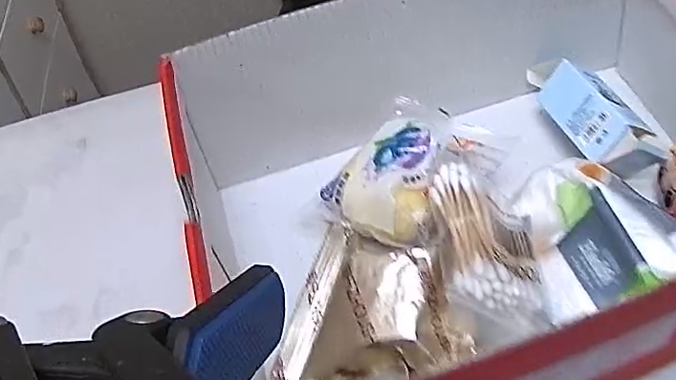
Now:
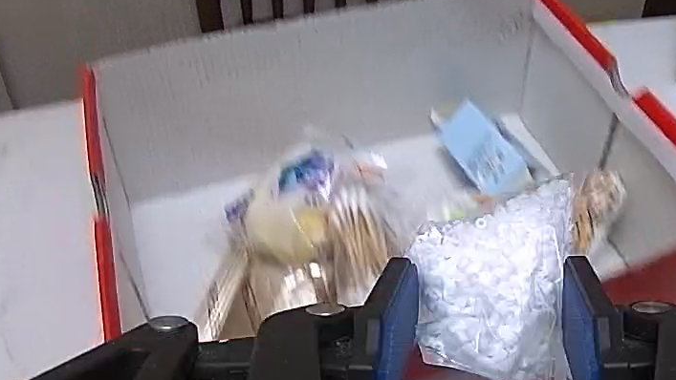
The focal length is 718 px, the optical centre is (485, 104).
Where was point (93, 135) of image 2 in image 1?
[175, 127]
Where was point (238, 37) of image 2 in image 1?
[320, 11]
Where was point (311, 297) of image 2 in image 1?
[415, 280]
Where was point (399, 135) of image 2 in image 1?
[495, 99]
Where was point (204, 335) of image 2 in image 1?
[298, 326]
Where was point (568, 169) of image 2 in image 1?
[673, 129]
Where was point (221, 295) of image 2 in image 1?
[321, 282]
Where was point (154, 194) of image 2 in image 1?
[244, 178]
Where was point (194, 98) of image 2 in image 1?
[279, 79]
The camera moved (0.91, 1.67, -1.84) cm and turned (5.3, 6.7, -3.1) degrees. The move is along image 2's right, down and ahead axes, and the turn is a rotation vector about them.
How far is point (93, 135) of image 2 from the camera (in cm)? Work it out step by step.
In image 1: (175, 127)
Lens distortion: too large to triangulate
Depth ≈ 30.6 cm
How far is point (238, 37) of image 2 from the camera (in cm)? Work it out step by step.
In image 1: (320, 11)
Lens distortion: too large to triangulate
Depth ≈ 37.5 cm
